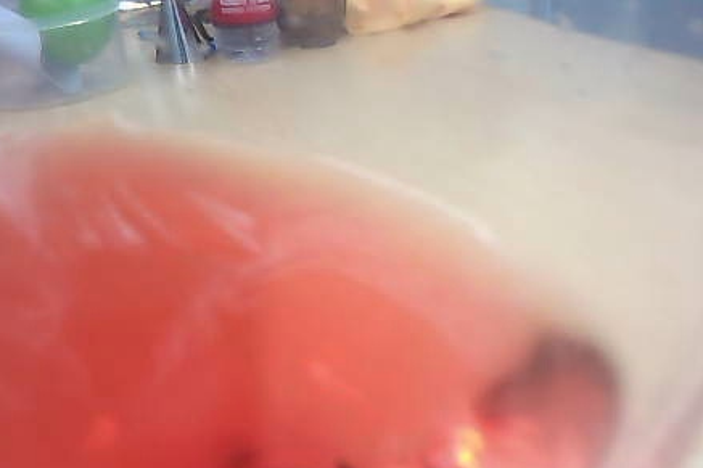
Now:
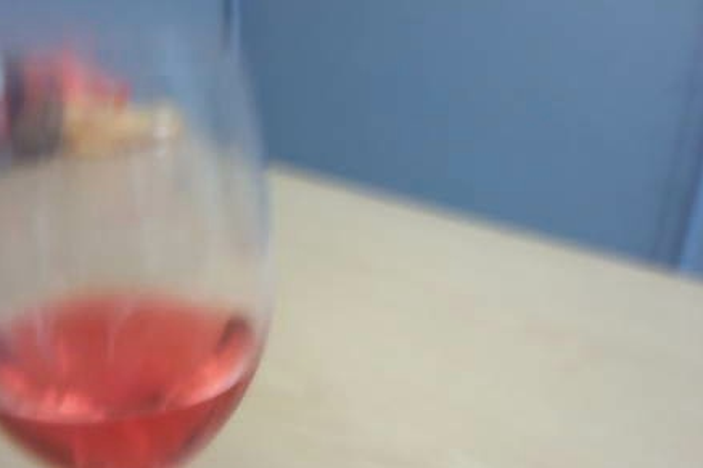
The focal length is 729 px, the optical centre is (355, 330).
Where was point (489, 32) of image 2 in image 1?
out of view
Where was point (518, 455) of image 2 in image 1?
out of view
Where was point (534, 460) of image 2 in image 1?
out of view
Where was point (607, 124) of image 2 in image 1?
out of view
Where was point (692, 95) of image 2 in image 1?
out of view
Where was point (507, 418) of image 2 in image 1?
out of view
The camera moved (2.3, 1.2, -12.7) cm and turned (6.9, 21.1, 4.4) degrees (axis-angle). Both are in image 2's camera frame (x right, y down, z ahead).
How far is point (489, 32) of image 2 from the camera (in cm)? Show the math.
Match in image 1: out of view, so can't triangulate
Depth ≈ 205.6 cm
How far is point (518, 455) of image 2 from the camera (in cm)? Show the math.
Match in image 1: out of view, so can't triangulate
Depth ≈ 39.0 cm
